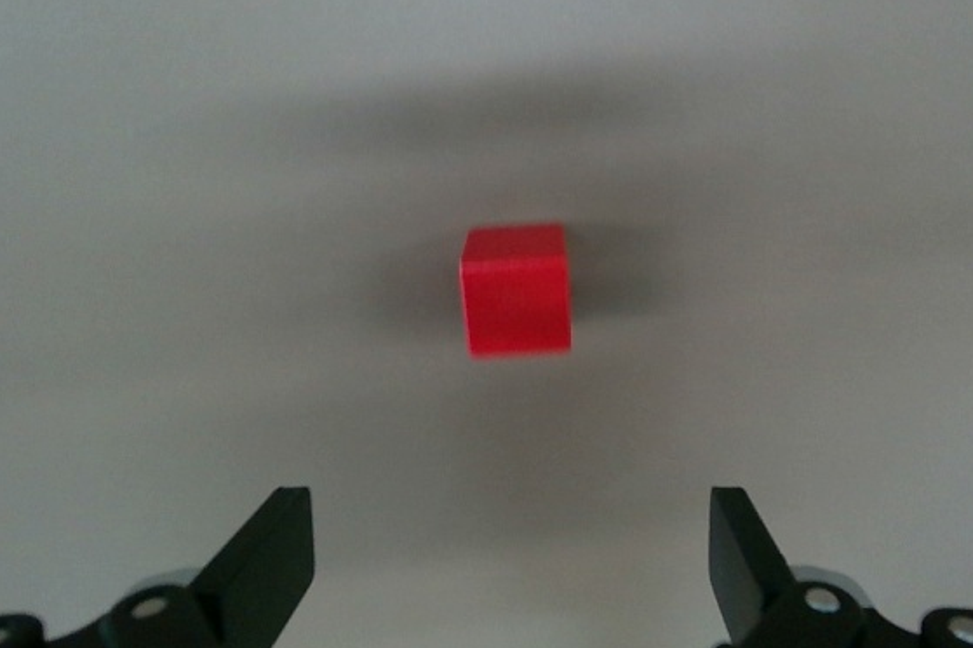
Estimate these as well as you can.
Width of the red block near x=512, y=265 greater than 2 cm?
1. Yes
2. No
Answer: 1
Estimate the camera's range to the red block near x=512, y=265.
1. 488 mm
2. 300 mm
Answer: 2
